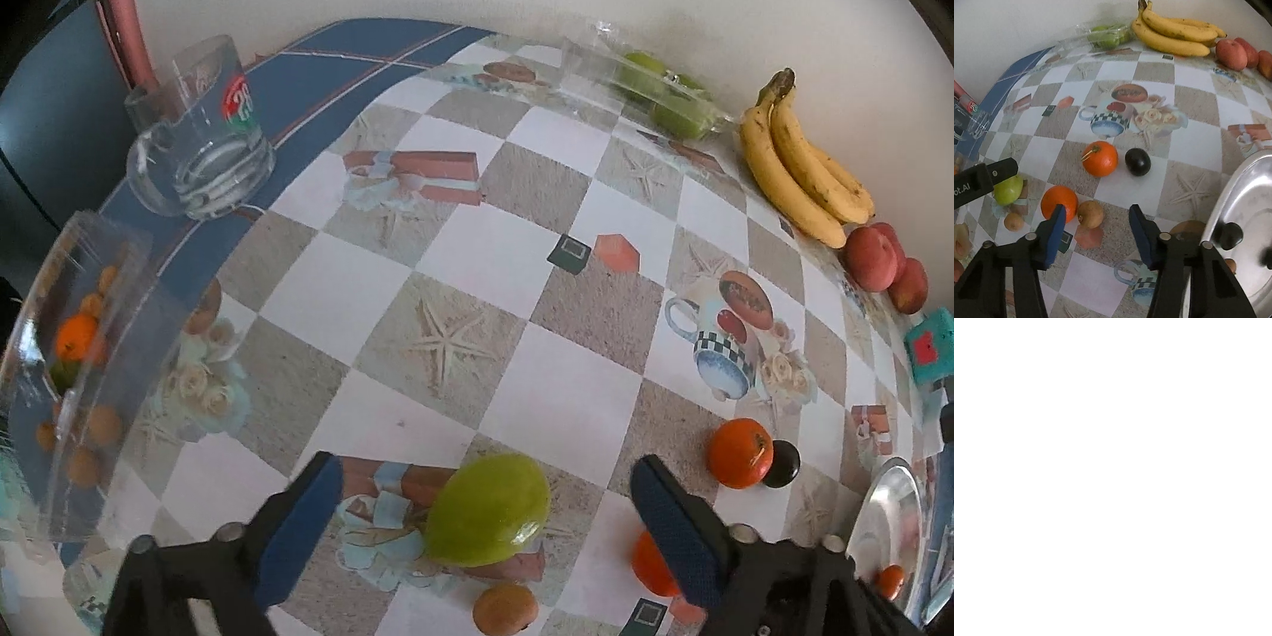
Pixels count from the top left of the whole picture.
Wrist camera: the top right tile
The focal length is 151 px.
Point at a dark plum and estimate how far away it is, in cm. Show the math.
Pixel: (1138, 162)
Edges: (1131, 148), (1144, 175)
Size in pixels = √((1144 − 1131)² + (175 − 148)²) = 30 px
Real size ≈ 2.9 cm
Depth = focal length × real size ÷ size in pixels = 151 × 2.9 ÷ 30 = 14.6 cm
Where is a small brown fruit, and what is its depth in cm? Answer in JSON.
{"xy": [1090, 213], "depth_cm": 13.3}
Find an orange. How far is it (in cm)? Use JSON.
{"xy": [1057, 194], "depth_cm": 14.0}
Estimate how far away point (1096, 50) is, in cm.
28.4
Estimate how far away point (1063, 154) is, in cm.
19.4
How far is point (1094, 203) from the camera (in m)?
0.140
